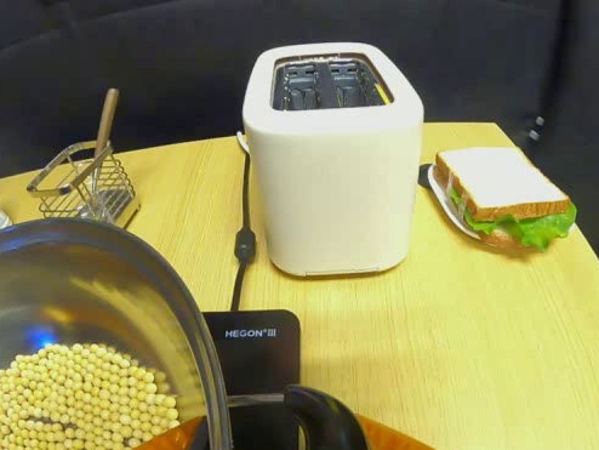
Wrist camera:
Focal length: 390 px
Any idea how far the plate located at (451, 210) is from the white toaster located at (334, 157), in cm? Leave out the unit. 17.3
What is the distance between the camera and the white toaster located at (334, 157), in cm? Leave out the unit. 23.0
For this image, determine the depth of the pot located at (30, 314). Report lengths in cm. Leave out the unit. 20.8
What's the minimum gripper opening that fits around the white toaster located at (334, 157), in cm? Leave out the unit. 11.0
